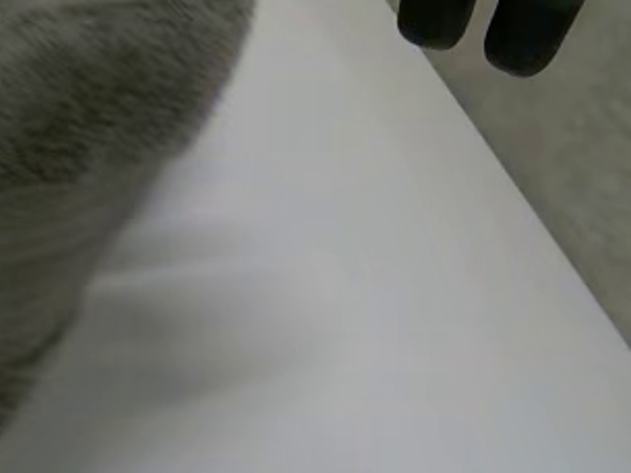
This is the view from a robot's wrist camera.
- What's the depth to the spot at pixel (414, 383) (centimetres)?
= 41.4
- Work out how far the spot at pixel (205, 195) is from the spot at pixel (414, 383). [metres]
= 0.139
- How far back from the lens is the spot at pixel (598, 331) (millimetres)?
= 594
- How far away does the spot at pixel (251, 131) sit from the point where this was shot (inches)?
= 17.4
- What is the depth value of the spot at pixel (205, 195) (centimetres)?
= 38.8
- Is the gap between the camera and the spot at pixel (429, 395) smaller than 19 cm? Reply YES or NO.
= NO
